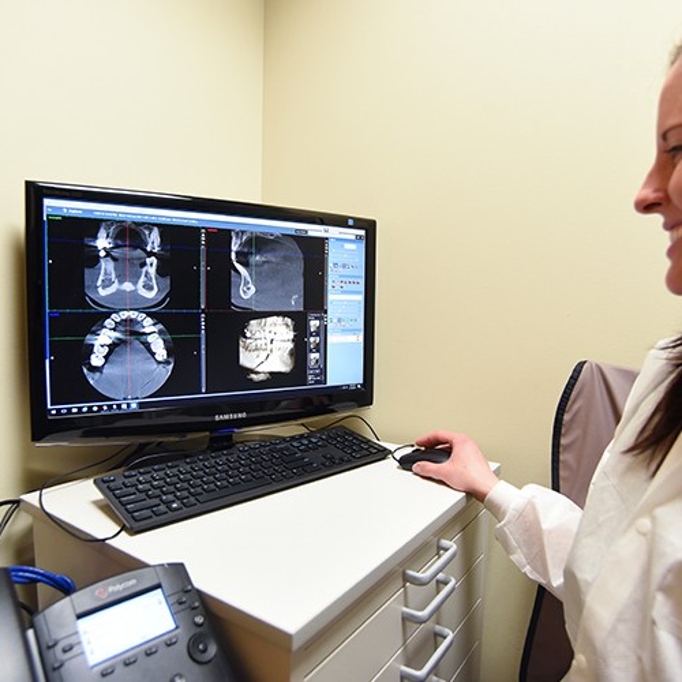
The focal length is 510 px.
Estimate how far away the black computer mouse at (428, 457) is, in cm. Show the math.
Opposite edges: (398, 463), (450, 450)
Real size ≈ 11.4 cm
Apparent size = √((450 − 398)² + (463 − 450)²) = 54 px
Depth = focal length × real size ÷ apparent size = 510 × 11.4 ÷ 54 = 107.7 cm
